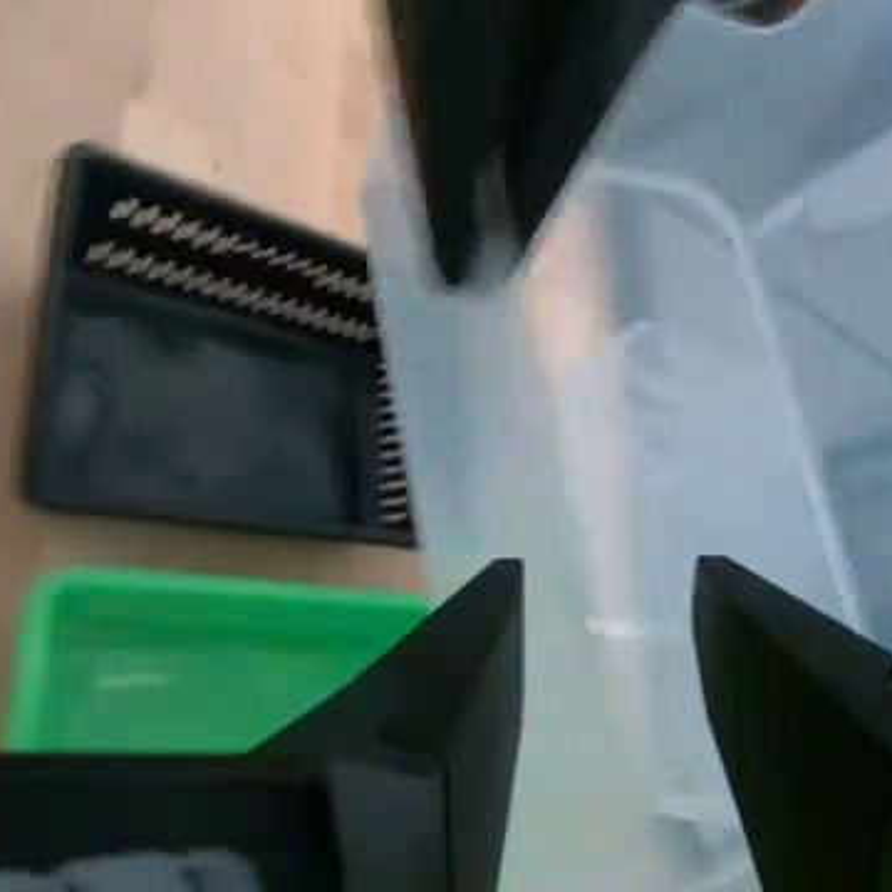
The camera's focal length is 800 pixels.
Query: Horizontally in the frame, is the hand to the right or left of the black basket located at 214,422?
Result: right
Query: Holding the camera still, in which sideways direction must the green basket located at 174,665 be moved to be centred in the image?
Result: right
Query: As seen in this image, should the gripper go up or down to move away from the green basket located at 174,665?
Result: up
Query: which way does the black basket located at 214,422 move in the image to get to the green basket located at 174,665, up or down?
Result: down
